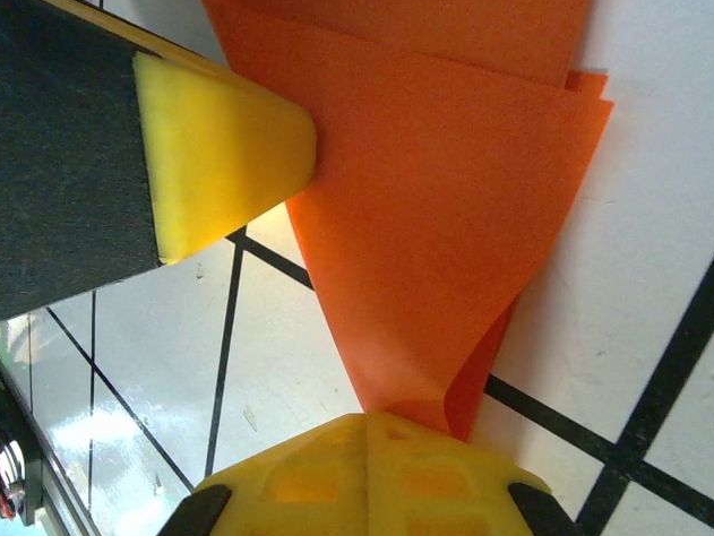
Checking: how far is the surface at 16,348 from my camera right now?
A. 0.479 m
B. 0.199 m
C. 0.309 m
C.
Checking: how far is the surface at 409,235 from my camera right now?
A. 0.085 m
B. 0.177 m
A.
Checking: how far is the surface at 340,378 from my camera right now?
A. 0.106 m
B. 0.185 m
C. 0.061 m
A.
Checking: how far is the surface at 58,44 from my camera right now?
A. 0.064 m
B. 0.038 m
A.
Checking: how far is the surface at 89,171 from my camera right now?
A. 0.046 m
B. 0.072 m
B.
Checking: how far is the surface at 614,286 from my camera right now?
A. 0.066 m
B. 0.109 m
A.
